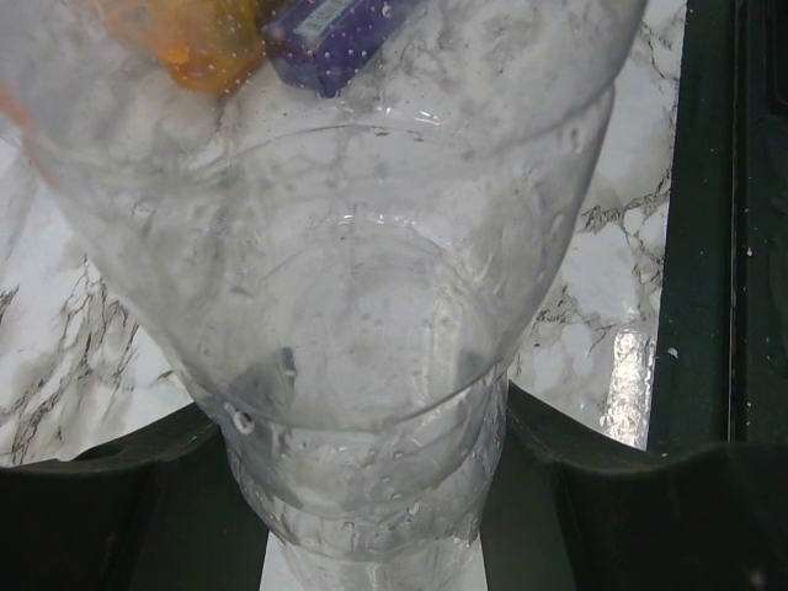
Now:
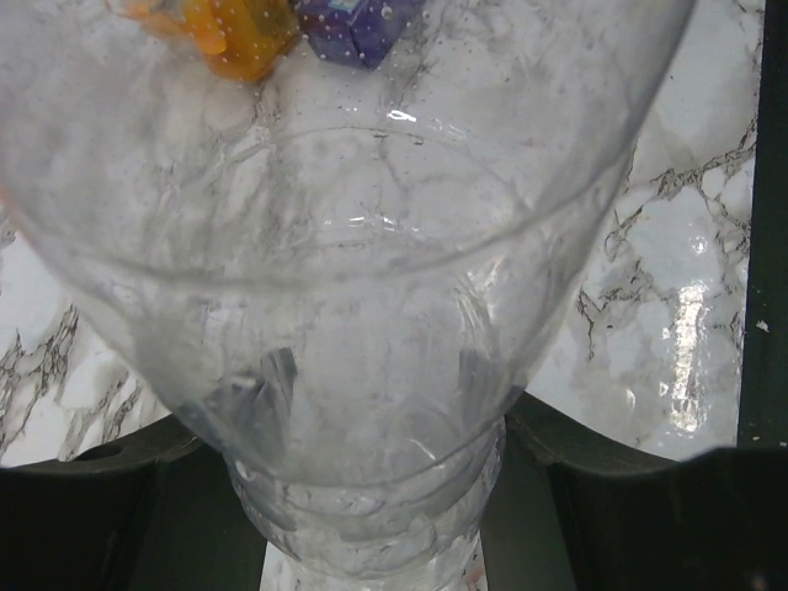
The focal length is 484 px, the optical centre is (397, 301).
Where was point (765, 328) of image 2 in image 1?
[675, 354]
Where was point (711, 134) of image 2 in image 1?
[633, 178]
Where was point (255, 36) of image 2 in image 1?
[220, 53]
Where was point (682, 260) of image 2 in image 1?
[604, 287]
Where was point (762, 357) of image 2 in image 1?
[671, 379]
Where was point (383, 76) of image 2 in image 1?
[341, 103]
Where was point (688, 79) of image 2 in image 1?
[616, 129]
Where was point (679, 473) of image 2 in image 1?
on the gripper
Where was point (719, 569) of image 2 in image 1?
on the gripper
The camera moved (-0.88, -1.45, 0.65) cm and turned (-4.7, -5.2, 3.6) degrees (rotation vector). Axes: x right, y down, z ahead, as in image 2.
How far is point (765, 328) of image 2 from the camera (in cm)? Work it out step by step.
In image 1: (675, 354)
Lens distortion: small
Corrected for the turn = (675, 354) rotated by (4.7, 5.2, -3.6) degrees = (737, 296)
Shift in y = 296 − 328 = -32 px
Pixels from centre = 296 − 301 = -5 px
Depth = (focal length × move down − pixels from centre × move ahead) ÷ shift = (484 × (-1.45) − (-5) × 0.65) ÷ (-32) = (-701.8 − (-3.25)) ÷ (-32) = -698.55 ÷ (-32) = 21.8 cm
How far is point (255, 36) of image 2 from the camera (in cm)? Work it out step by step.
In image 1: (220, 53)
Lens distortion: small
Corrected for the turn = (220, 53) rotated by (4.7, 5.2, -3.6) degrees = (245, 20)
Shift in y = 20 − 36 = -16 px
Pixels from centre = 20 − 301 = -281 px
Depth = (focal length × move down − pixels from centre × move ahead) ÷ shift = (484 × (-1.45) − (-281) × 0.65) ÷ (-16) = (-701.8 − (-182.65)) ÷ (-16) = -519.15 ÷ (-16) = 32.4 cm
